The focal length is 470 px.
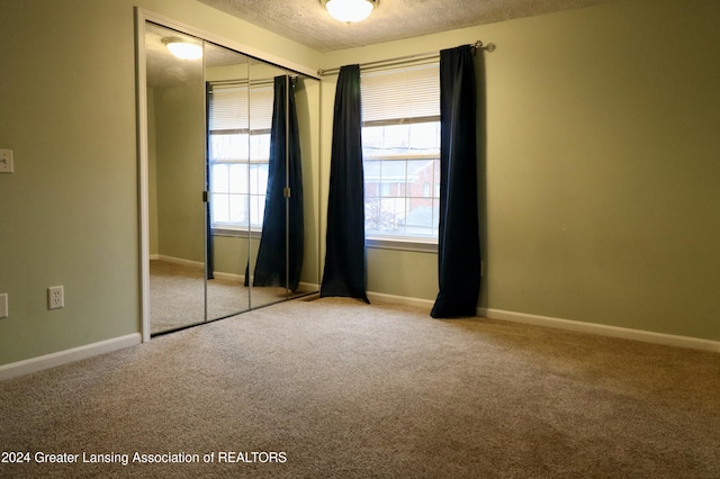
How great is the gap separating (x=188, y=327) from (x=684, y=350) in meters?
3.45

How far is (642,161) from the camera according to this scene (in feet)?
10.8

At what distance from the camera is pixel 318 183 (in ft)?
15.5

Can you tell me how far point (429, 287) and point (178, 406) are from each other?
8.21 ft

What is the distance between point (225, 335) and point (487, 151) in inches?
98.3

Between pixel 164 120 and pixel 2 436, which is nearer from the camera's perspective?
pixel 2 436

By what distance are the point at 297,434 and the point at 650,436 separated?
4.96ft

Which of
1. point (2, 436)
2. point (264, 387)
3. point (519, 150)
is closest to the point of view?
point (2, 436)

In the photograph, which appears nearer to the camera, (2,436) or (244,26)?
(2,436)

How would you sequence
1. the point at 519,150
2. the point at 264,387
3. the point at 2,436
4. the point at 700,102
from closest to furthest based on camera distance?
the point at 2,436
the point at 264,387
the point at 700,102
the point at 519,150

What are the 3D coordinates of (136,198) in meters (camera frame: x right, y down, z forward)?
(-1.45, -0.27, 3.09)

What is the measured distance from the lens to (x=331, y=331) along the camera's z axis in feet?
11.4

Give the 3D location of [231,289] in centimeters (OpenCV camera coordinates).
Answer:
(-106, 41, 390)

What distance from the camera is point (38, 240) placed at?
262 centimetres

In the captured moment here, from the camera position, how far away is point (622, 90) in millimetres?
3348

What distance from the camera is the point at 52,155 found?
2650mm

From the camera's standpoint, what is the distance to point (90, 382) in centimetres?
250

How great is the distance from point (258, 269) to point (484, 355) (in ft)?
6.89

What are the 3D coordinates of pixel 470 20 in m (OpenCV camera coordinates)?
(0.88, -1.74, 3.77)

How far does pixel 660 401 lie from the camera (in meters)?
2.38

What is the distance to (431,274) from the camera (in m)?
4.21

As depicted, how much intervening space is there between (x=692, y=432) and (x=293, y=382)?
187 centimetres

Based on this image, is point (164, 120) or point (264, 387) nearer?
point (264, 387)
